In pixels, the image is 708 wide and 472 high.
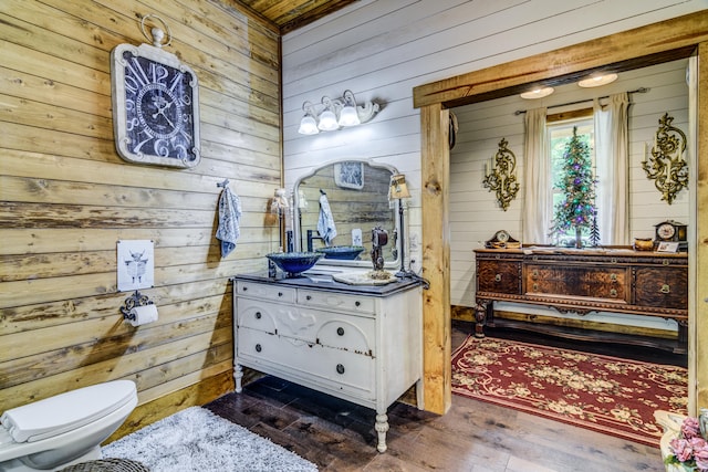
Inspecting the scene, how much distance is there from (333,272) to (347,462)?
130 cm

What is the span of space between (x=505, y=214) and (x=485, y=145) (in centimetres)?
87

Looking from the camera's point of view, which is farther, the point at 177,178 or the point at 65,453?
the point at 177,178

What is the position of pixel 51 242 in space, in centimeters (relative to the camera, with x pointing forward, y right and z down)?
(180, -156, 3)

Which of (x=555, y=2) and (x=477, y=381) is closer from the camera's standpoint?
(x=555, y=2)

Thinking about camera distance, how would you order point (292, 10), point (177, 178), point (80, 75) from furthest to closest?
point (292, 10), point (177, 178), point (80, 75)

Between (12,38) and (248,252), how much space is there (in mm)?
1769

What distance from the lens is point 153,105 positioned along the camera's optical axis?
2176mm

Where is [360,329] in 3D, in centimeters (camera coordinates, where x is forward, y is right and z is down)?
(201, 4, 54)

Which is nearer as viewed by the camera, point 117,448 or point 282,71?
point 117,448

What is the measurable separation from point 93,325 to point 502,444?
239cm

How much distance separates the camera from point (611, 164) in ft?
11.4

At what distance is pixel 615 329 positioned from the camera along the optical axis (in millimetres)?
3553

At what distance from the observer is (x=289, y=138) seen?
305cm

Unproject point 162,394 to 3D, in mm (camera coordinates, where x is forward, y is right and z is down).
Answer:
(2264, -1246, 1027)

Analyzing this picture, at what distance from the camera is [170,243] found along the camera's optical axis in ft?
7.55

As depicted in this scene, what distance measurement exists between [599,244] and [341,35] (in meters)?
3.17

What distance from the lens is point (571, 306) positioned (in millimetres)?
3252

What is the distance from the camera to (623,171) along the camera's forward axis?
135 inches

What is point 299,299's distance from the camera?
228 centimetres

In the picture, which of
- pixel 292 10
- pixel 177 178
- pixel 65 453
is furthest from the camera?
pixel 292 10

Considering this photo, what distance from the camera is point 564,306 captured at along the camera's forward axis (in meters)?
3.29

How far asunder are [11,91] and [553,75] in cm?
276
